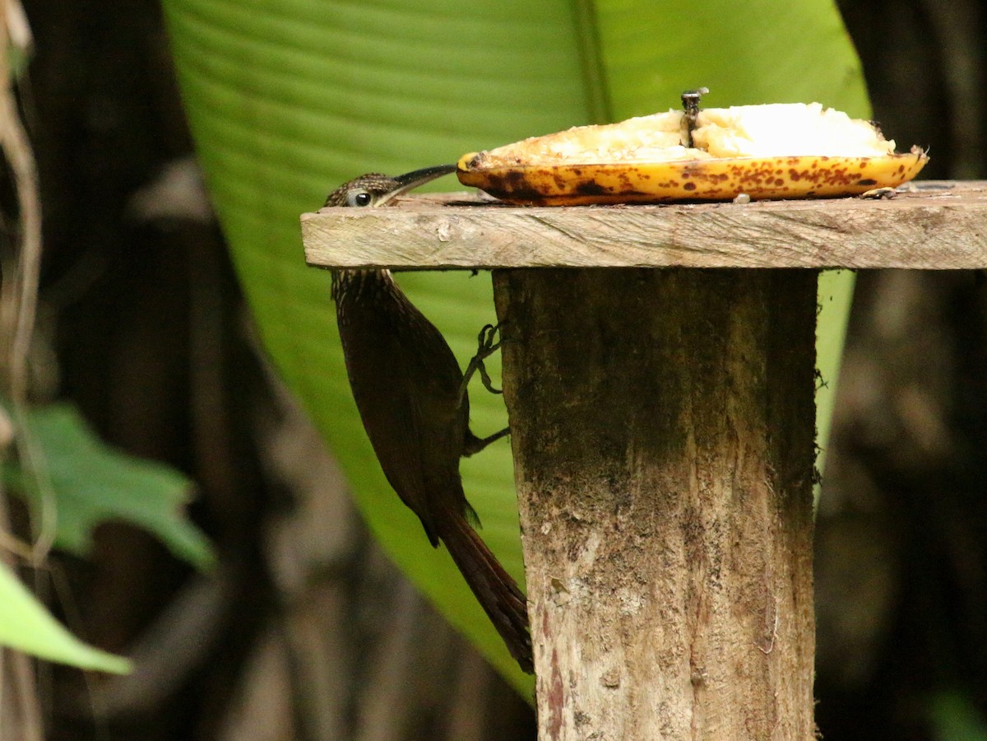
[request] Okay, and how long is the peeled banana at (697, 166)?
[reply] 15.6 cm.
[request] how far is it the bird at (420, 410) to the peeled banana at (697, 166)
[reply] 29.7 cm.
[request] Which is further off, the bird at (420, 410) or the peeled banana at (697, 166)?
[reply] The bird.
